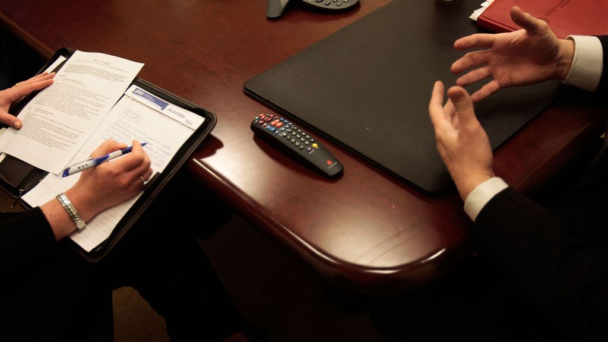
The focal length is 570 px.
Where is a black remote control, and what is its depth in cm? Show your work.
Location: (296, 143)
Edge pixels: (255, 119), (342, 170)
Size in pixels = √((342 − 255)² + (170 − 119)²) = 101 px
Physical size ≈ 16.5 cm
Depth = focal length × physical size ÷ size in pixels = 570 × 16.5 ÷ 101 = 93.1 cm
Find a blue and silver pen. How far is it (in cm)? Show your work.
Location: (95, 161)
Edge pixels: (61, 174), (146, 143)
Size in pixels = √((146 − 61)² + (174 − 143)²) = 90 px
Physical size ≈ 15.0 cm
Depth = focal length × physical size ÷ size in pixels = 570 × 15.0 ÷ 90 = 95.0 cm
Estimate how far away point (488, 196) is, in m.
0.815
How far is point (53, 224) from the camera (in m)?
0.937
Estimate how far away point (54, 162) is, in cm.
102.5
